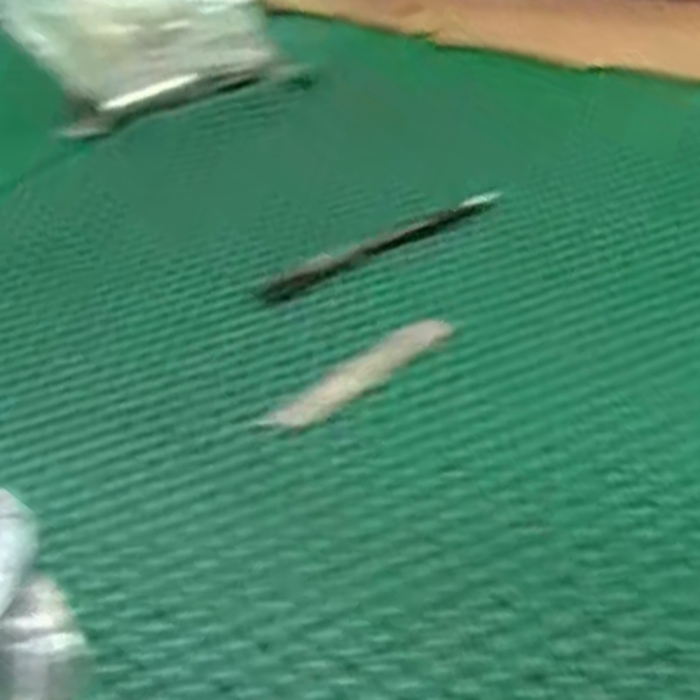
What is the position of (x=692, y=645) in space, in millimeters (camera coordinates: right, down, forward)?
(113, 97, 345)

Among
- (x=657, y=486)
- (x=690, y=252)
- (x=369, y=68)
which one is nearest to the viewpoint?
(x=657, y=486)

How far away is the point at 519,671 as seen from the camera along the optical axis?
1.125ft

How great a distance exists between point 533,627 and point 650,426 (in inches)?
4.63

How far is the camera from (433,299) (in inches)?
20.66

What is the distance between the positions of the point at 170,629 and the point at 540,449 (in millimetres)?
167

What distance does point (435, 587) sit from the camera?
377mm

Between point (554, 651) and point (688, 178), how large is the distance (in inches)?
13.76

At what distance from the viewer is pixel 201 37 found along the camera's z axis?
32.55 inches

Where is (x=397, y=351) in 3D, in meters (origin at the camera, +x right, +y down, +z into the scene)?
(0.022, 0.001, 0.484)

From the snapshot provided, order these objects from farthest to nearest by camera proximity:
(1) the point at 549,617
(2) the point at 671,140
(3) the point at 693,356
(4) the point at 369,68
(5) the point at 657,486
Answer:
(4) the point at 369,68 → (2) the point at 671,140 → (3) the point at 693,356 → (5) the point at 657,486 → (1) the point at 549,617

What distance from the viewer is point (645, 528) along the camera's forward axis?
0.389 metres

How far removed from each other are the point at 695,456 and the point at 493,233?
19.7cm

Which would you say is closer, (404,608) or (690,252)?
(404,608)

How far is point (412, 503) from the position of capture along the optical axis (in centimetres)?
41.5

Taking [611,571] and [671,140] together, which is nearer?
[611,571]

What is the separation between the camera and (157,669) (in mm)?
355

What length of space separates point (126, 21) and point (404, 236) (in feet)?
1.033

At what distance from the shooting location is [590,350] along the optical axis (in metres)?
0.486

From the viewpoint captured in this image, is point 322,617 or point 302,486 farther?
point 302,486

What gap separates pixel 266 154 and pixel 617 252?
29.2 cm

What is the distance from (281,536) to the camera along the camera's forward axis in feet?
1.329

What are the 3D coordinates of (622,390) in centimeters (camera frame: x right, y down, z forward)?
(12.0, 1.8, 45.8)
